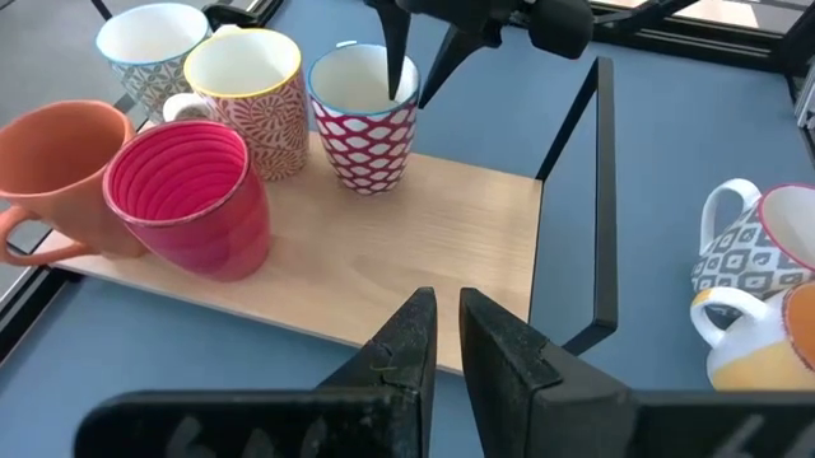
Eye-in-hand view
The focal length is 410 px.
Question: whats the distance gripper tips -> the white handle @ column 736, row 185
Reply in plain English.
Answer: 35.2 centimeters from the fingertips.

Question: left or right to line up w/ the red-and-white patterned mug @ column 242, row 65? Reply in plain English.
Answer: The answer is left.

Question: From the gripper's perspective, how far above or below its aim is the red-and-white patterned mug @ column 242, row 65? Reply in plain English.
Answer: 7.0 centimeters up in the wrist view.

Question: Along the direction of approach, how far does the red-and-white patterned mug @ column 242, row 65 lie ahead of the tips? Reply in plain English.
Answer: Approx. 26.3 centimeters.

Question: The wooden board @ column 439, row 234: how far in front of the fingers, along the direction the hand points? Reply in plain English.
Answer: The wooden board @ column 439, row 234 is 24.1 centimeters ahead.

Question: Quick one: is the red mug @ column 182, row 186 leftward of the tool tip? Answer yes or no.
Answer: yes

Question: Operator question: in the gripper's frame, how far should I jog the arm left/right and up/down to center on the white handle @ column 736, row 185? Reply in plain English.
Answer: The gripper should go 25.9 centimeters right and 2.3 centimeters down.

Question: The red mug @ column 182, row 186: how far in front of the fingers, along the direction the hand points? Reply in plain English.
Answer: 19.4 centimeters in the pointing direction.

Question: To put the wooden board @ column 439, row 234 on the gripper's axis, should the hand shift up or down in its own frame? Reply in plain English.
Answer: Go down.

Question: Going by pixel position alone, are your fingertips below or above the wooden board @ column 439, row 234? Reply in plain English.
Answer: The fingertips appear below the wooden board @ column 439, row 234 in the image.

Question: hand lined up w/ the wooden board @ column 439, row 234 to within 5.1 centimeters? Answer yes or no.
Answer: no

